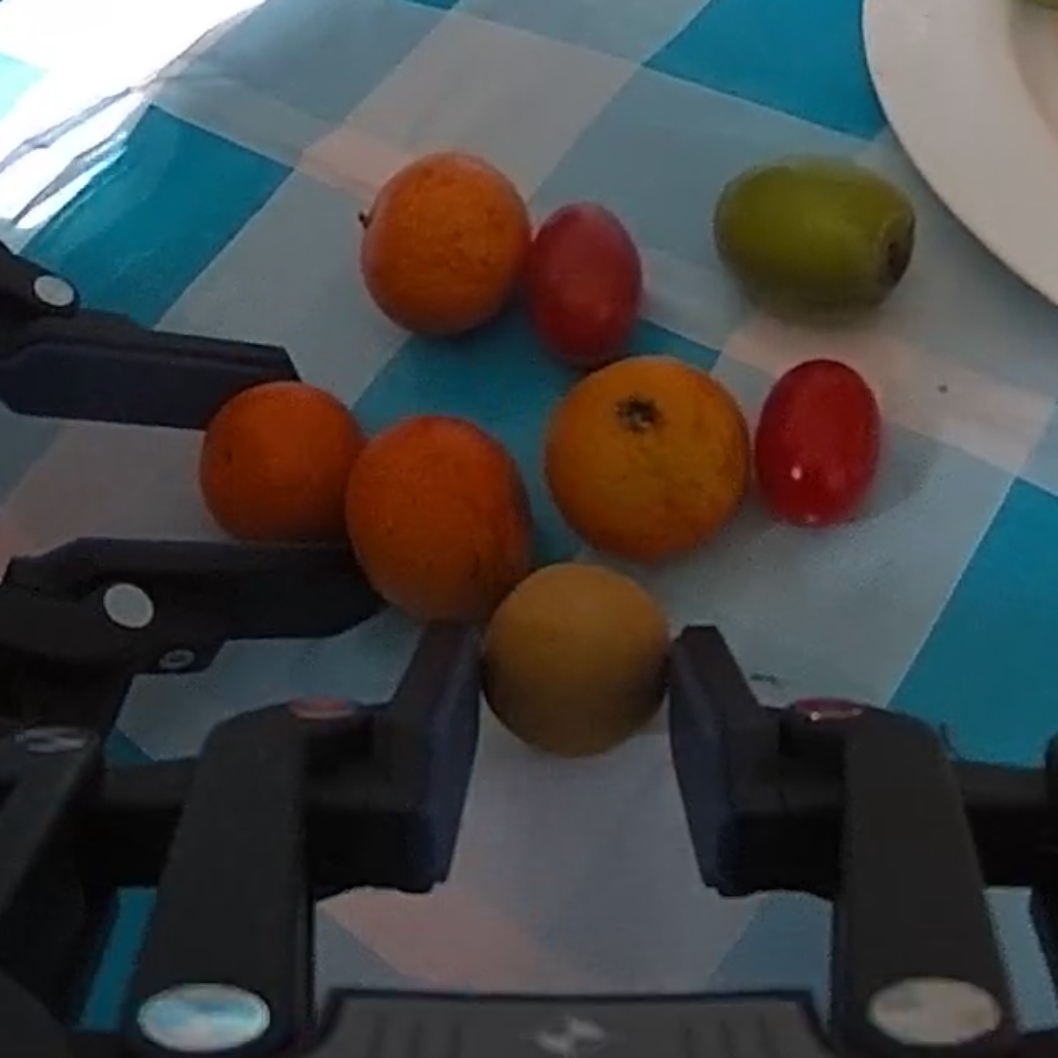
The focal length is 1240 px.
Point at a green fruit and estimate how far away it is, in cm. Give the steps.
Position in the image: (818, 239)
Edge pixels: (715, 238), (913, 238)
Size in the image = 913 - 715 = 198 px
Physical size ≈ 3.4 cm
Depth = focal length * physical size / size in the image = 1240 * 3.4 / 198 = 21.3 cm
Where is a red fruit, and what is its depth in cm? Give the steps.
Position in the image: (818, 419)
Edge pixels: (819, 360), (819, 525)
Size in the image = 525 - 360 = 165 px
Physical size ≈ 2.5 cm
Depth = focal length * physical size / size in the image = 1240 * 2.5 / 165 = 18.8 cm
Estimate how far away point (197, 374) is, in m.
0.203
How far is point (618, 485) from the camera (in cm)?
18.1
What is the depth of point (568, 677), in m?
0.139
